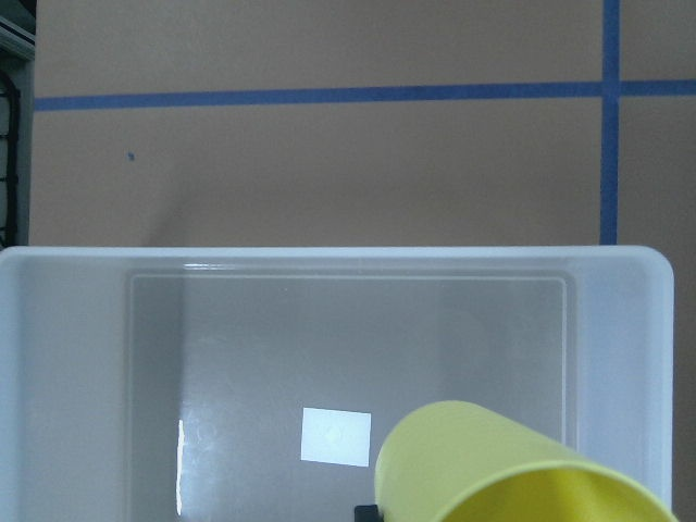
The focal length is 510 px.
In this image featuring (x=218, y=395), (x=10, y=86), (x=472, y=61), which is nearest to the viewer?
(x=472, y=61)

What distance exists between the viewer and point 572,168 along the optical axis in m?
0.313

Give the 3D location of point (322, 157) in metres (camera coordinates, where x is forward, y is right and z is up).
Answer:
(0.335, -0.017, 0.071)

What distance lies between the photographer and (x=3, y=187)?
1.151 metres

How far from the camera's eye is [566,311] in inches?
12.29

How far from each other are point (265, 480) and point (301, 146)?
0.224 metres

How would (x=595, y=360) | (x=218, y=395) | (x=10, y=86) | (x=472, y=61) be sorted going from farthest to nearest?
1. (x=10, y=86)
2. (x=218, y=395)
3. (x=472, y=61)
4. (x=595, y=360)

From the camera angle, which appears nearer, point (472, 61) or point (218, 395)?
point (472, 61)

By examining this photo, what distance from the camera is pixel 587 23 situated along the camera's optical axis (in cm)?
31.3

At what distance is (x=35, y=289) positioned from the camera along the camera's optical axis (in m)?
0.280

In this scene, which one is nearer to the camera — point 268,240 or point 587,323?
point 587,323

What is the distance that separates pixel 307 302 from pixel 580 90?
218 mm

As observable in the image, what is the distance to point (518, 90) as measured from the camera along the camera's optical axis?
1.044ft

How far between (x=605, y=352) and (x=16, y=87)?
1.327 metres

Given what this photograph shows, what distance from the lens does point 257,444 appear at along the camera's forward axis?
1.112ft

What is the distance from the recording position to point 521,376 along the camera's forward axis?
1.037 feet

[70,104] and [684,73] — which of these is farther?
[70,104]

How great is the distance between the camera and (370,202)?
330mm

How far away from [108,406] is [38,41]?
266 millimetres

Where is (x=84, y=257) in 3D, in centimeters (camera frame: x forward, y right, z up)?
(24.7, -12.9, 0.3)

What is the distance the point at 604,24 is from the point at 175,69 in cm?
28.0

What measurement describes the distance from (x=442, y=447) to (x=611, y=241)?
209 mm

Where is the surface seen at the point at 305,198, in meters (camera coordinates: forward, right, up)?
(0.336, -0.029, 0.044)
